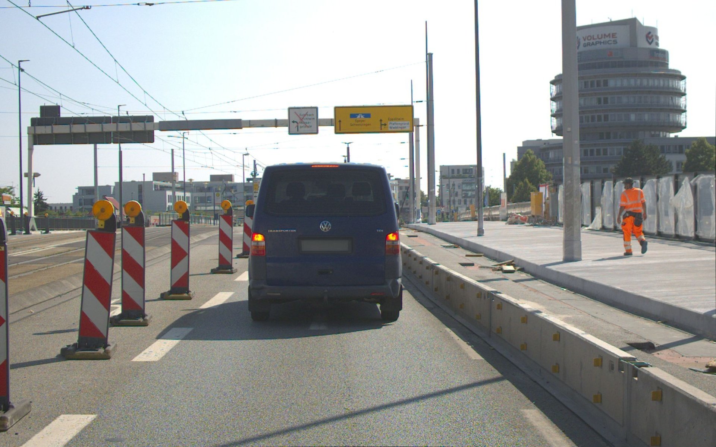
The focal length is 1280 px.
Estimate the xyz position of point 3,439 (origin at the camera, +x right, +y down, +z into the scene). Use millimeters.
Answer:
(-2243, 1400, 8151)

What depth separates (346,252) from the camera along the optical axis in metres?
15.0

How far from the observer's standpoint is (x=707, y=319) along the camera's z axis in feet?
50.0

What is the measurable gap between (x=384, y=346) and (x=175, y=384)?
3200 millimetres

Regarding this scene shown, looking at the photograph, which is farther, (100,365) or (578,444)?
(100,365)

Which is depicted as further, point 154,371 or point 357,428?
point 154,371

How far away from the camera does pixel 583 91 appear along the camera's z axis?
26871 millimetres

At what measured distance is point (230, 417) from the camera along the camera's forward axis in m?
8.90

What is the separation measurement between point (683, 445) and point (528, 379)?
167 inches

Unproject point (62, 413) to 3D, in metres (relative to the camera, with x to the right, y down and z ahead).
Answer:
(-2.09, 1.38, 9.13)

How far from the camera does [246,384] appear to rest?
417 inches

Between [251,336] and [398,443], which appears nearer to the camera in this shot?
[398,443]

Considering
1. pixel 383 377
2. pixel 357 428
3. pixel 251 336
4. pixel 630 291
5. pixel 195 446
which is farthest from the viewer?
pixel 630 291

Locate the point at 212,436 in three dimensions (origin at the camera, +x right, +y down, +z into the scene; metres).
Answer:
(-0.93, 1.40, 8.27)

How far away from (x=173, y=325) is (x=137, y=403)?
245 inches

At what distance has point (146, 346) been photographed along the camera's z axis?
13116mm

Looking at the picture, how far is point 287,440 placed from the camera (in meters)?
8.12

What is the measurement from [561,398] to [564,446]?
1.76m

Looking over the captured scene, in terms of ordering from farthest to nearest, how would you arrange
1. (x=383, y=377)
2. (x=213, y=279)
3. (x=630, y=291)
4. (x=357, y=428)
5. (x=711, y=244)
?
(x=711, y=244) > (x=213, y=279) > (x=630, y=291) > (x=383, y=377) > (x=357, y=428)

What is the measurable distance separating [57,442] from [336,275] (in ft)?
22.6

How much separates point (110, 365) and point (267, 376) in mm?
1772

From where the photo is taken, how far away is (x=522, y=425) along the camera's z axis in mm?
8604

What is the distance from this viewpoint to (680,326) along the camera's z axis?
640 inches
